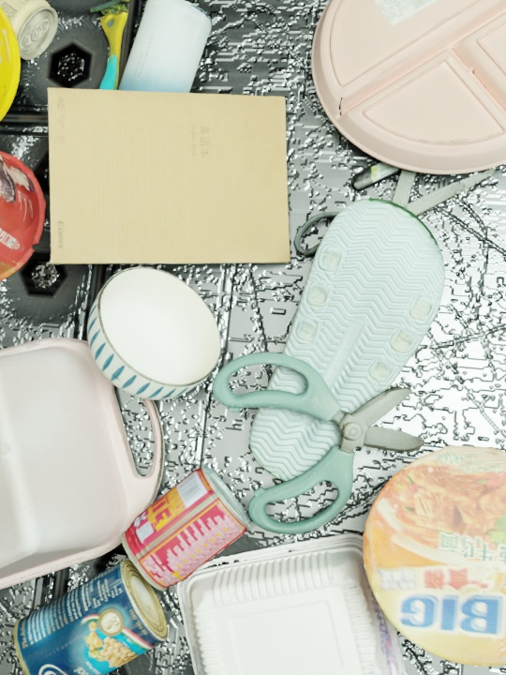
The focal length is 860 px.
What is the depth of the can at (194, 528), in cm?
72.2
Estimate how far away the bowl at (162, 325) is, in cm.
74.0
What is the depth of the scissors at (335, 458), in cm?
69.2
